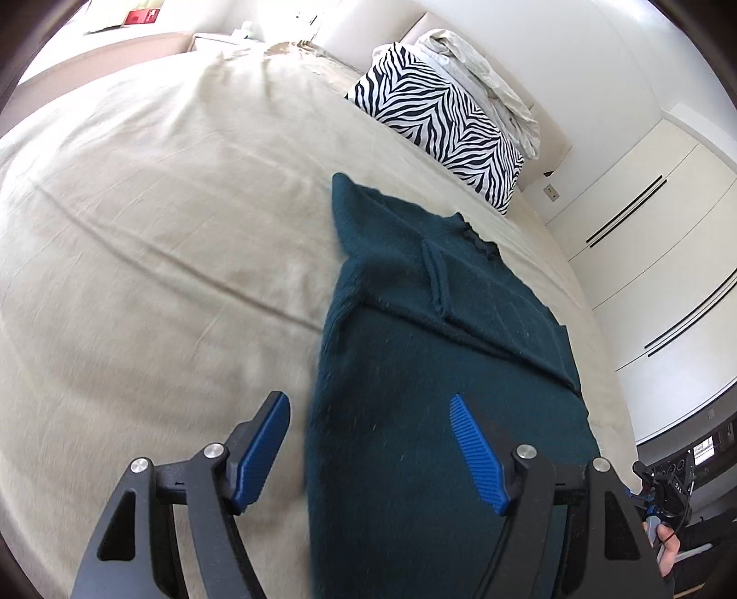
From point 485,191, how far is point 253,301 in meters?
0.810

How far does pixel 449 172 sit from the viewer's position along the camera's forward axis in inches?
26.06

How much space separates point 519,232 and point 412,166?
0.461m

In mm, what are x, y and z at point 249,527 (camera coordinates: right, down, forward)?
(-53, 93, 93)

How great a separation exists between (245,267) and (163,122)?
0.205 meters

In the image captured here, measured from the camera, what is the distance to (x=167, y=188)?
14.8 cm

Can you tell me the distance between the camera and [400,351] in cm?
20.4

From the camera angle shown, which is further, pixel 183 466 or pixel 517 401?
pixel 517 401

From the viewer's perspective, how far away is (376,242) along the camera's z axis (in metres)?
0.258

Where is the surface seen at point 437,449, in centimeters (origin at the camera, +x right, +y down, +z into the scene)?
(4.7, 8.9, 17.5)

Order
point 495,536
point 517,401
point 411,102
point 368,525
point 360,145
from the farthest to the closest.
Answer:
point 411,102 > point 360,145 > point 517,401 > point 495,536 > point 368,525

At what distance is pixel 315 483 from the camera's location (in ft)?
0.404

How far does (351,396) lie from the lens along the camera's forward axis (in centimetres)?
16.1

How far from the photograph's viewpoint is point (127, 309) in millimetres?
105

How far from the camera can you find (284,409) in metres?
0.101

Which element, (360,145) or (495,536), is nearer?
(495,536)

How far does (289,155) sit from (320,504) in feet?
1.015

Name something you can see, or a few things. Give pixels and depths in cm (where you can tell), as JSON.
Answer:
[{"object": "dark teal knitted sweater", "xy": [438, 350], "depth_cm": 23.0}, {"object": "zebra-print pillow", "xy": [442, 125], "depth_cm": 63.7}, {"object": "crumpled pale blanket", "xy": [484, 74]}, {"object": "beige bedsheet", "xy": [161, 258], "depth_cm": 12.8}]
